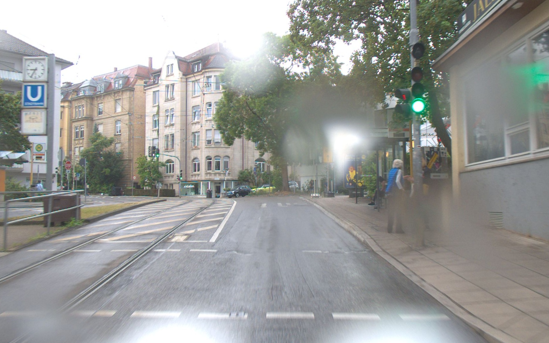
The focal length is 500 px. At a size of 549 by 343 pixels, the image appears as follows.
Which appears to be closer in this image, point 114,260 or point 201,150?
point 114,260

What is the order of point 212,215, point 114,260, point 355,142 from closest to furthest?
point 114,260
point 212,215
point 355,142

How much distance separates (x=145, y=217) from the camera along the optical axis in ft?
55.1

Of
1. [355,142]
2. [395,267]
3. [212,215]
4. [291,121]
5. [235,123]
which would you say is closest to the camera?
[395,267]

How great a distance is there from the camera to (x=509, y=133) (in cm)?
1091

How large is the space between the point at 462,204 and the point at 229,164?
181 feet

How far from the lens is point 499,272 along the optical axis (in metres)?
7.29

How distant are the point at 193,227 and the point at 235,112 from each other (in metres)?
39.1

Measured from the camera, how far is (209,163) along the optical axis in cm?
7885

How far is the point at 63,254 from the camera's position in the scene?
975cm

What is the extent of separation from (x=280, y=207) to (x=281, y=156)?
28.1m

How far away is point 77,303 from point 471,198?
9.86 meters

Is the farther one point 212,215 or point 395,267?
point 212,215

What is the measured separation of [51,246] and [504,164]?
33.2 feet

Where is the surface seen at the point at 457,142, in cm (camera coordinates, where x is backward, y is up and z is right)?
(-1350, 74, 491)

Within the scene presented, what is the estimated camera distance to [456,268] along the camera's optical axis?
7.73 metres

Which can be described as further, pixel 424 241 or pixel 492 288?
pixel 424 241

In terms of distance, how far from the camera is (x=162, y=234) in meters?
12.6

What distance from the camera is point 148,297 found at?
21.2 feet

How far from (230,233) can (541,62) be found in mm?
7844

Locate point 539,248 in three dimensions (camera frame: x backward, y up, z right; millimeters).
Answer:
(-8792, -1282, 4613)

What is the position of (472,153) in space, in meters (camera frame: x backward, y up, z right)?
(-13.34, 0.45, 5.25)

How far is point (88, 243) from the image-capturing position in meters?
11.1
